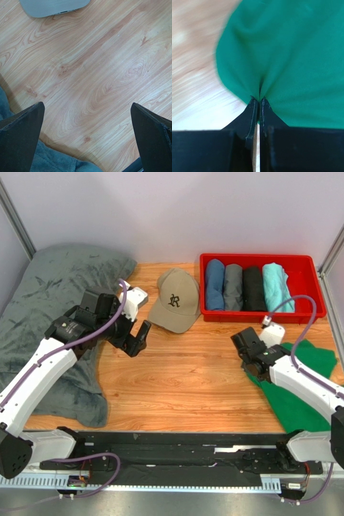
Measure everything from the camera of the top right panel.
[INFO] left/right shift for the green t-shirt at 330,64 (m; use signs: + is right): 0.10
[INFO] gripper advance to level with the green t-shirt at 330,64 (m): 0.07
